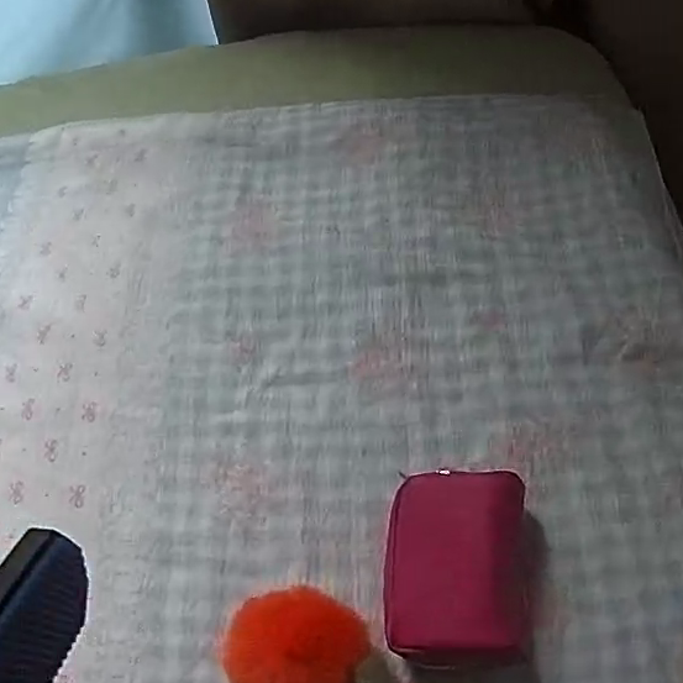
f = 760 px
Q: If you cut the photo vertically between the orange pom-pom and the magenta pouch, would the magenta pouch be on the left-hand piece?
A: No
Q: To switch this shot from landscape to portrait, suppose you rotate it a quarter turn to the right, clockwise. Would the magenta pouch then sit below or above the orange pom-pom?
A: Below
